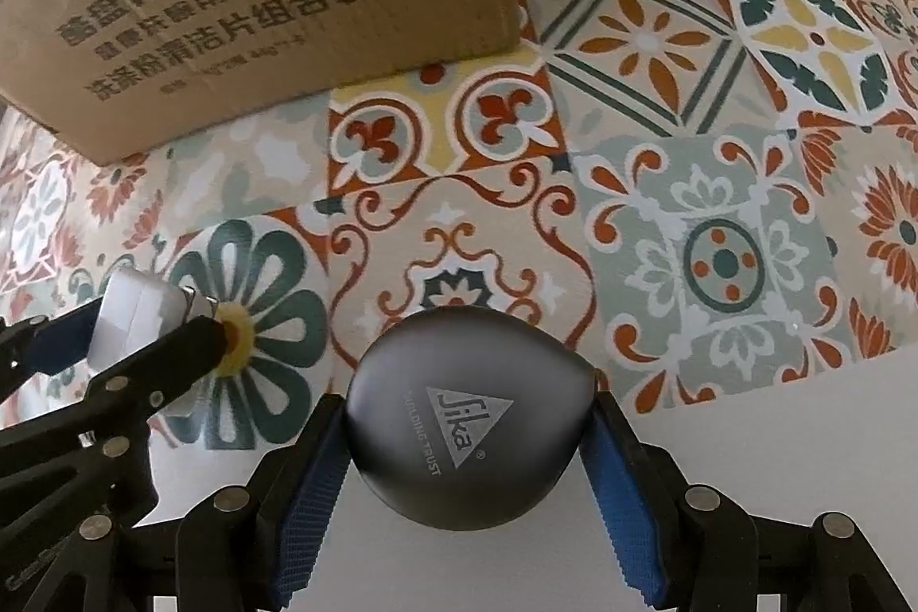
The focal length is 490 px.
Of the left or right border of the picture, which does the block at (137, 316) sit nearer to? left
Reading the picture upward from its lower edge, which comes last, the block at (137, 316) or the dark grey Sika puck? the block
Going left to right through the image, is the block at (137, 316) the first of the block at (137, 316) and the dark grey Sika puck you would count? yes
